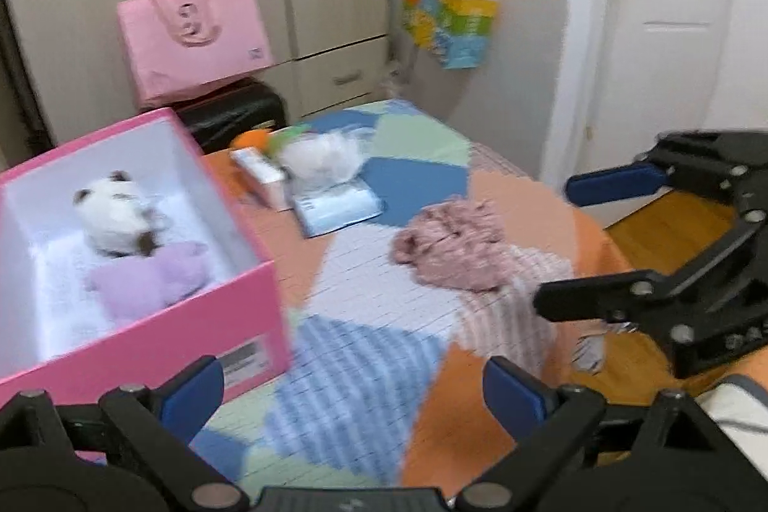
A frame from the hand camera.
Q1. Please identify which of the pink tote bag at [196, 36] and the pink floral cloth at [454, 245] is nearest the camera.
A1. pink floral cloth

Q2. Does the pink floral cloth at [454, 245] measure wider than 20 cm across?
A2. nope

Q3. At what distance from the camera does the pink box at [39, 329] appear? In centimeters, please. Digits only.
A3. 35.9

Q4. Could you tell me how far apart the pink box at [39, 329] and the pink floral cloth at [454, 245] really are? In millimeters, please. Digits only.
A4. 390

